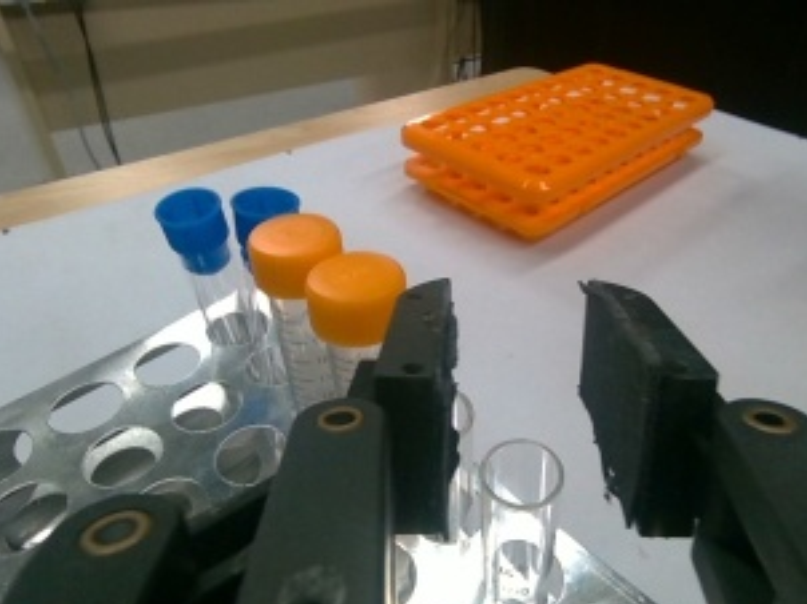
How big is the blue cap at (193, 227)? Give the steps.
Actual span ≈ 2.3 cm
Endpoints: (184, 192), (205, 275)
Span in the image = √((205 − 184)² + (275 − 192)²) = 86 px
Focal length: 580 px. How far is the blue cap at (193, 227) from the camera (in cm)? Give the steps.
Distance = focal length × actual span / span in the image = 580 × 2.3 / 86 = 15.5 cm
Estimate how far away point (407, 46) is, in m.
1.800
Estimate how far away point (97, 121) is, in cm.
138.2
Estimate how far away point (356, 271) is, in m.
0.112
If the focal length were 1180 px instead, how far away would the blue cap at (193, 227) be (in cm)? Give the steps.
Distance = focal length × actual span / span in the image = 1180 × 2.3 / 86 = 31.6 cm
